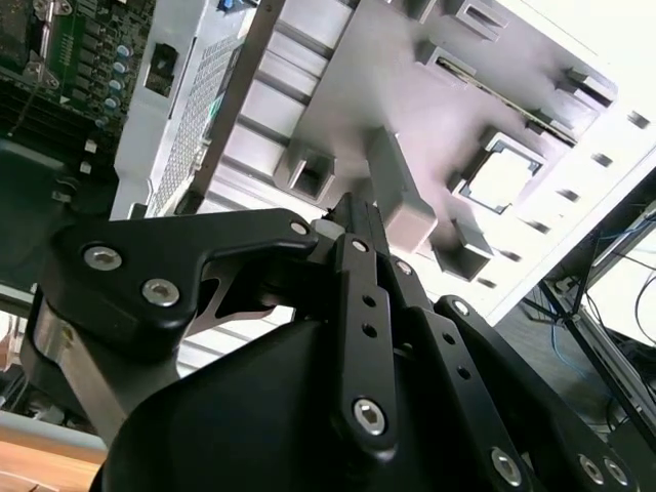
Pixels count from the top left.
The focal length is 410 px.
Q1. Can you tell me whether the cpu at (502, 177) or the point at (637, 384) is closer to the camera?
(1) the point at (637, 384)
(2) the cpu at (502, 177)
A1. (2) the cpu at (502, 177)

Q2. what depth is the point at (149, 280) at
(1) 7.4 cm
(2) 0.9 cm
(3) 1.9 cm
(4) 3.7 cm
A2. (1) 7.4 cm

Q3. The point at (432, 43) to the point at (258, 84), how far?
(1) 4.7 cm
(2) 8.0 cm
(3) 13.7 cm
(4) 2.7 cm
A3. (3) 13.7 cm

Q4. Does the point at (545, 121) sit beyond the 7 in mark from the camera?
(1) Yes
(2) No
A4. (1) Yes

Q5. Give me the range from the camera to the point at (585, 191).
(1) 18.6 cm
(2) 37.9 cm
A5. (2) 37.9 cm

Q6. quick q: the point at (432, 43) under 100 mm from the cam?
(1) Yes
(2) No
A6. (2) No

